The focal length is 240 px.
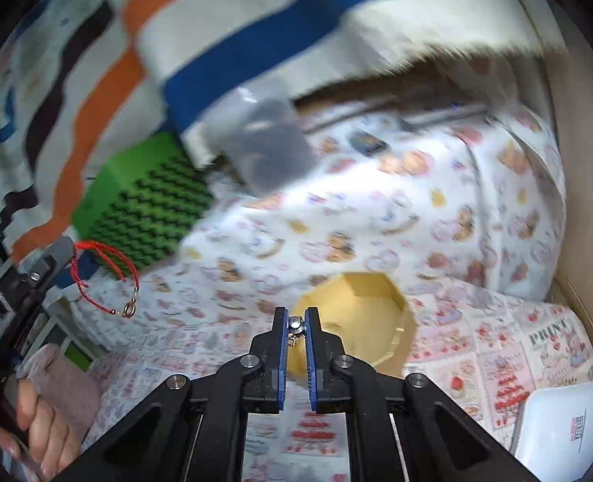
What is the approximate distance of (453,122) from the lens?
16.8 cm

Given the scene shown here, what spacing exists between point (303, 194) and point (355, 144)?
0.087 meters

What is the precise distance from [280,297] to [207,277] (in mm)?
96

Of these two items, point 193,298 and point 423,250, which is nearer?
point 423,250

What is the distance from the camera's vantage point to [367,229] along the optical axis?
21.3 centimetres

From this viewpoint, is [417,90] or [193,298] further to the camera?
[193,298]

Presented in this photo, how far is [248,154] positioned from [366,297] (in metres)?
0.194

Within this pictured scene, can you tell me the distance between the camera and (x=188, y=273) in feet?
0.951

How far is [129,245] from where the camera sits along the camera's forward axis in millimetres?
246

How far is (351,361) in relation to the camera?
7.8cm

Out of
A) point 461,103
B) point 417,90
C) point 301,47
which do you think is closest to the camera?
point 461,103

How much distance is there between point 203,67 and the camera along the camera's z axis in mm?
194

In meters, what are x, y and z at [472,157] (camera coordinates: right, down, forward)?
(0.147, -0.072, 0.152)

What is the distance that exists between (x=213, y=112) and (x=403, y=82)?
229 millimetres

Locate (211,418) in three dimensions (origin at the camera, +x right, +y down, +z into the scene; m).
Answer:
(-0.024, 0.049, 0.050)

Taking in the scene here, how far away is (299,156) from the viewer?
21.8 centimetres

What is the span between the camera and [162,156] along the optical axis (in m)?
0.261

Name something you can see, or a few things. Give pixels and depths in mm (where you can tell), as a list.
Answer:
- green checkered box (140, 207): 214 mm
- open yellow octagonal box (374, 278): 230 mm
- red cord bracelet (101, 278)
- white box (561, 430)
- small silver bead earring (295, 324): 114 mm
- blurred grey clear container (265, 153)
